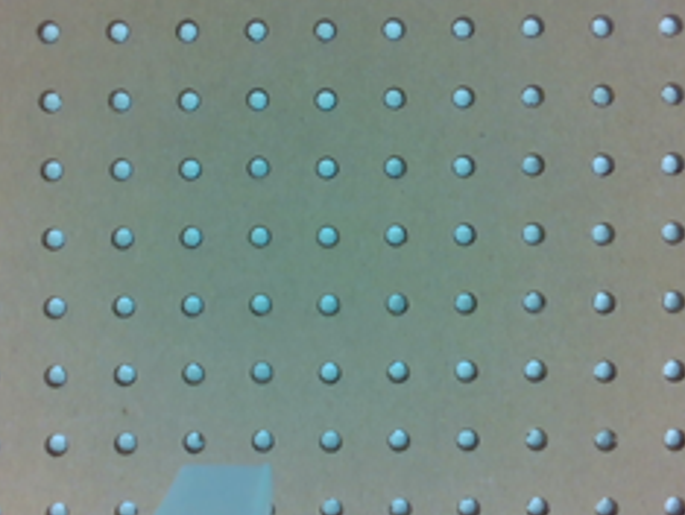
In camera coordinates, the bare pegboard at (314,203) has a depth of 33.1 centimetres.
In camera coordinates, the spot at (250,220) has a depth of 33.0 centimetres.
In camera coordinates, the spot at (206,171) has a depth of 33.0 centimetres.
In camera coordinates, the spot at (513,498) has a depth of 33.5 centimetres.
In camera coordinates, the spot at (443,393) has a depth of 33.4 centimetres.
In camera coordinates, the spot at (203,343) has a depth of 33.0 centimetres.
